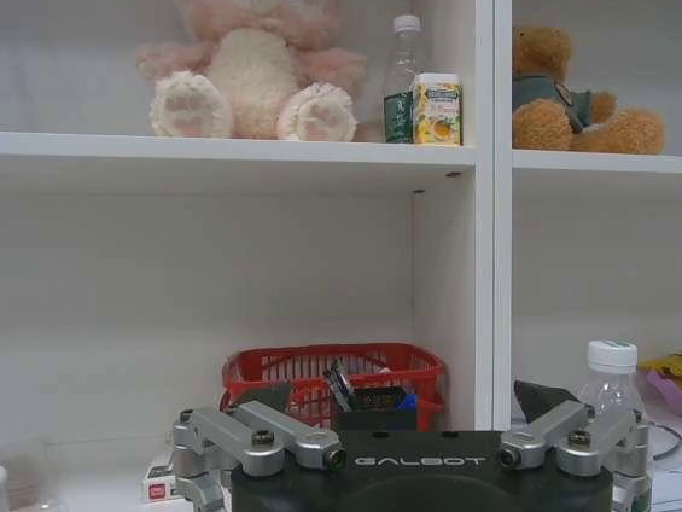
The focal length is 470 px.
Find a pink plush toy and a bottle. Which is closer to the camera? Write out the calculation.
Pink plush toy: at (261, 75), depth ≈ 50.4 cm
Bottle: at (403, 69), depth ≈ 55.8 cm
Depths: 50.4 < 55.8
Closer: pink plush toy
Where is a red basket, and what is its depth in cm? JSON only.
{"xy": [371, 359], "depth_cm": 68.0}
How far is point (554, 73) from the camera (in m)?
0.615
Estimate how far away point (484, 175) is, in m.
0.456
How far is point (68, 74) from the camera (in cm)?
59.6
